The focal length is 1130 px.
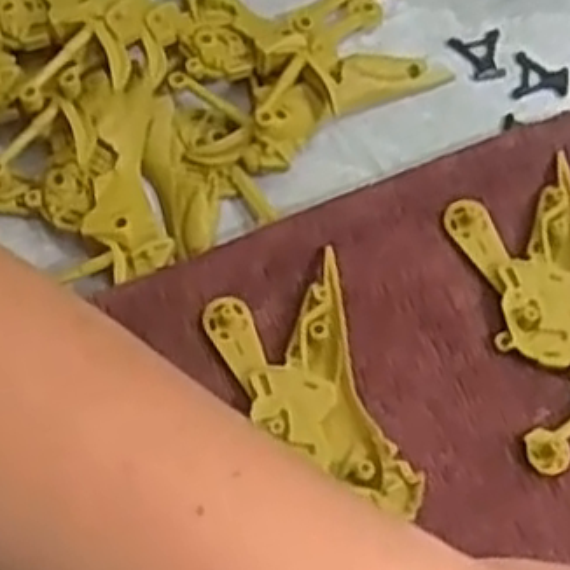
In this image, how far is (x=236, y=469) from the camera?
27.6 centimetres

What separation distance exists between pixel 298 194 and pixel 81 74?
0.092 meters

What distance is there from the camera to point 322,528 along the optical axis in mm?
273

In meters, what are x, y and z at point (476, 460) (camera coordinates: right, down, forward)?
(0.062, 0.056, 0.380)

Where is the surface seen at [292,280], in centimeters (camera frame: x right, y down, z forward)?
(0.3, -0.2, 39.6)

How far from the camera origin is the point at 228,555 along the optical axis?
26.5 centimetres

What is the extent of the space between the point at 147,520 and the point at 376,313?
0.149 metres

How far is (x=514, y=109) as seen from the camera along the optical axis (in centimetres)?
43.7

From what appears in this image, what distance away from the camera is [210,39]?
1.371 feet

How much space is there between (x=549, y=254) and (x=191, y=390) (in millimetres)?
163

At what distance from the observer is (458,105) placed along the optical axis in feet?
1.432

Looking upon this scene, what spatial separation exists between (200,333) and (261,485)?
0.117 meters

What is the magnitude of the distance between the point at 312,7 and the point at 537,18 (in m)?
0.092

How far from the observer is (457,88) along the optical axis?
0.438m

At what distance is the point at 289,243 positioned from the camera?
1.289 feet

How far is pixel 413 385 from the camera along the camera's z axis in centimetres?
38.9

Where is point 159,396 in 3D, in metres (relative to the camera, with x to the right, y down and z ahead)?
(-0.032, 0.028, 0.287)
